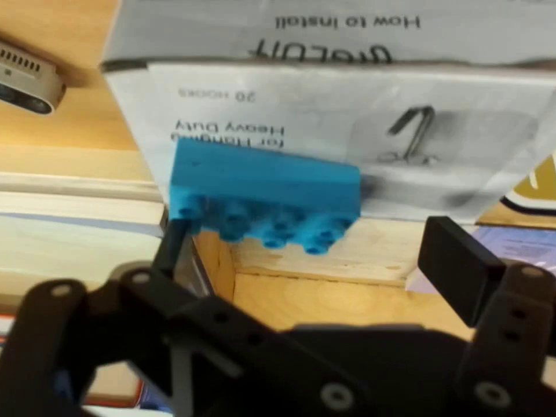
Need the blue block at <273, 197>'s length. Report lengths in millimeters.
Around 63 mm, longest side.
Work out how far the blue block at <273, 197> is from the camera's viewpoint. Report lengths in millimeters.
It's roughly 140 mm from the lens.
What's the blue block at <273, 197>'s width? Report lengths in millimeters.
Looks like 31 mm.
